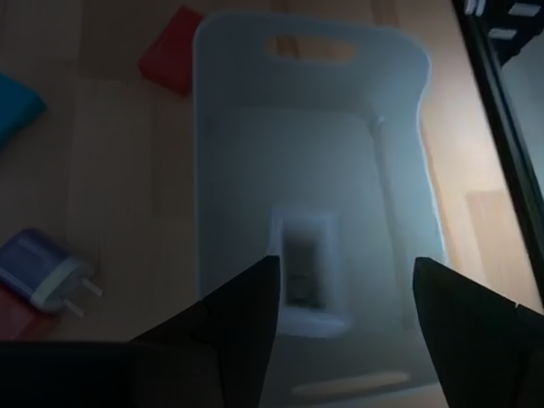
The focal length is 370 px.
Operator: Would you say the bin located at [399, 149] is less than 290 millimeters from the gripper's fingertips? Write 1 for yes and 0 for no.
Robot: 1
